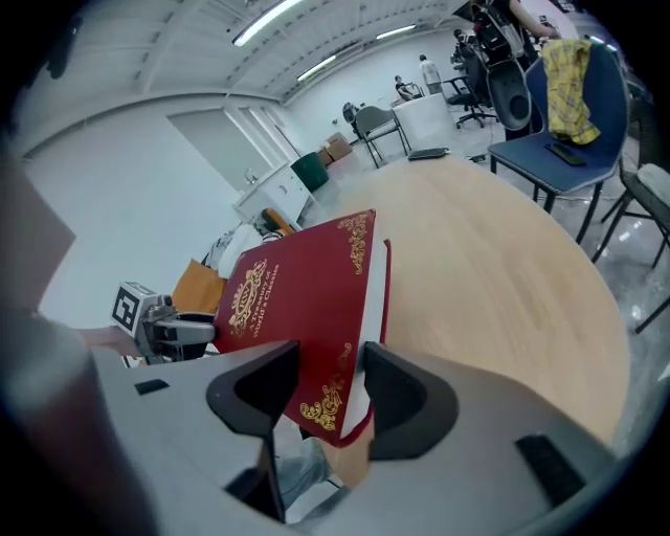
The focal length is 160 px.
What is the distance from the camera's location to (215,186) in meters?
1.443

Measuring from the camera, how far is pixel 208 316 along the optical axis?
24.0 centimetres

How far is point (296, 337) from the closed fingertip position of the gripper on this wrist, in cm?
2.5

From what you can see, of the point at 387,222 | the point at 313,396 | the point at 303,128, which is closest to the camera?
the point at 313,396

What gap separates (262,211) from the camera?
117.9 centimetres

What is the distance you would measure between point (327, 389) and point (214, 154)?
281.7 centimetres

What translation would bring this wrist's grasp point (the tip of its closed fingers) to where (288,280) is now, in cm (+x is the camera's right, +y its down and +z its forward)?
(-3.6, -4.0, 3.2)

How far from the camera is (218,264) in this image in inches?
43.57

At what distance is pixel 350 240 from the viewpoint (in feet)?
0.419

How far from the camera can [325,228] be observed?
14.3 cm

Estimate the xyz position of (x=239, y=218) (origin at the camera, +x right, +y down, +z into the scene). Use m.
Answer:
(-1.120, -0.551, 1.633)

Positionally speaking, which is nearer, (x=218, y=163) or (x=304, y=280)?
(x=304, y=280)

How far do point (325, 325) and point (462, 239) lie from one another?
0.276 meters

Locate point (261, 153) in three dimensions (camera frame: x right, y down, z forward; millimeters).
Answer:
(-1468, -2211, 2565)

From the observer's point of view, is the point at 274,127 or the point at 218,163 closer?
the point at 218,163

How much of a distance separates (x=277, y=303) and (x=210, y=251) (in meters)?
1.465

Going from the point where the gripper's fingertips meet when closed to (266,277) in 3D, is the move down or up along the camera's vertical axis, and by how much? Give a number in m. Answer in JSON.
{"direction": "up", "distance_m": 0.041}

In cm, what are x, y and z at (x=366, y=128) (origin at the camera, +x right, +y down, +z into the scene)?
(36.3, -161.6, 150.0)

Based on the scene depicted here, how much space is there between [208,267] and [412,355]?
1465mm

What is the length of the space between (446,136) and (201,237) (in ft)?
10.098

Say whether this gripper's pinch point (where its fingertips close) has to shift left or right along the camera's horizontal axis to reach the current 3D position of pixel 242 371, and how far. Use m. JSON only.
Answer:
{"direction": "left", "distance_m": 0.035}

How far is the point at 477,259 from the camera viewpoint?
7.83 inches

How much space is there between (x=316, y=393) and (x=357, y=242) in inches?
4.62

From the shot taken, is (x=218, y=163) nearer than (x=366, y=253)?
No

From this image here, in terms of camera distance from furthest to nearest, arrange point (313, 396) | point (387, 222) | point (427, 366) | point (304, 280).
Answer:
point (387, 222), point (304, 280), point (313, 396), point (427, 366)

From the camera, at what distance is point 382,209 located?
42.8cm

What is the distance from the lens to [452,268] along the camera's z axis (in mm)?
217
